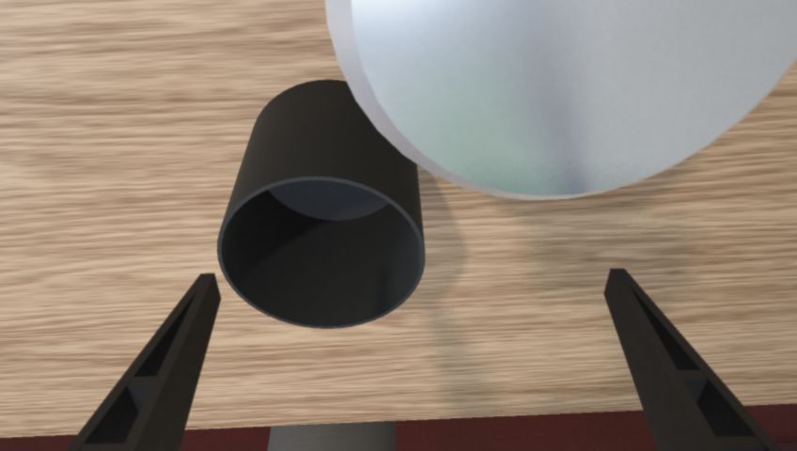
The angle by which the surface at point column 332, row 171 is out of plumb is 0 deg.
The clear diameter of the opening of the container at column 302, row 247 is 0.060 m.
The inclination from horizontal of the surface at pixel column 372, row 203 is 0 deg.
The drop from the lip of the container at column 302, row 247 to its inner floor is 0.056 m.
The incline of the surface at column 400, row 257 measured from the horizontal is 90 deg.
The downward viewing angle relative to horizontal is 50 deg.
